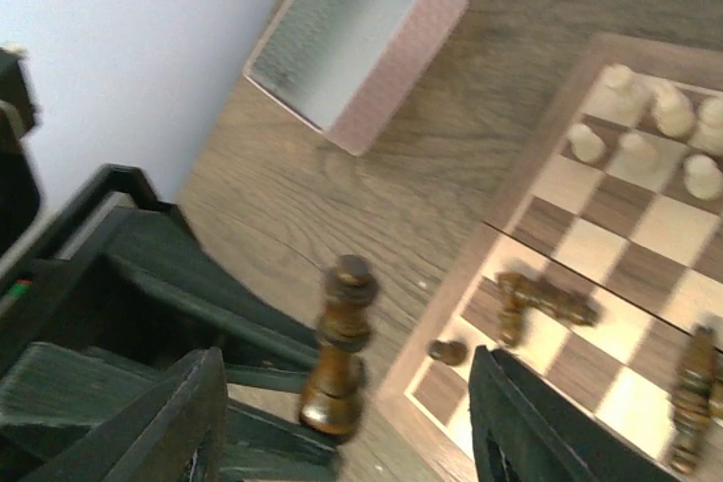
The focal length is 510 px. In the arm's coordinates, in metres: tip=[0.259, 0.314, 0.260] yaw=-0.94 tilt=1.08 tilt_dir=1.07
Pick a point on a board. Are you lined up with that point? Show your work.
Board: pixel (663, 259)
Spot straight below the gripper: (628, 430)
Error right in the image ≈ 0.036 m
Error up in the image ≈ 0.079 m
Image right, in the arm's axes = (cos(yaw), sin(yaw)) = (cos(-0.94), sin(-0.94)) = (0.590, -0.808)
Image up, in the arm's axes = (-sin(yaw), cos(yaw)) = (0.808, 0.590)
Move = error right × image right + error up × image up = 0.036 × (0.590, -0.808) + 0.079 × (0.808, 0.590) = (0.085, 0.018) m
Goal = tip + move = (0.259, 0.314) + (0.085, 0.018) = (0.344, 0.332) m
Length of the move = √(0.085² + 0.018²) = 0.087 m
Lined up (within 0.02 m)? 0.087 ≥ 0.02, so no
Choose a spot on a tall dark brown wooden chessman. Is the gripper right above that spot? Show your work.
Tall dark brown wooden chessman: pixel (331, 397)
Spot straight below the gripper: (628, 430)
Error right in the image ≈ -0.020 m
Error up in the image ≈ 0.000 m
Image right, in the arm's axes = (cos(yaw), sin(yaw)) = (cos(-0.94), sin(-0.94)) = (0.590, -0.808)
Image up, in the arm's axes = (-sin(yaw), cos(yaw)) = (0.808, 0.590)
Move = error right × image right + error up × image up = -0.020 × (0.590, -0.808) + 0.000 × (0.808, 0.590) = (-0.012, 0.016) m
Goal = tip + move = (0.259, 0.314) + (-0.012, 0.016) = (0.247, 0.330) m
Length of the move = √((-0.012)² + 0.016²) = 0.02000 m
Lined up (within 0.02 m)? 0.02000 ≥ 0.02, so no
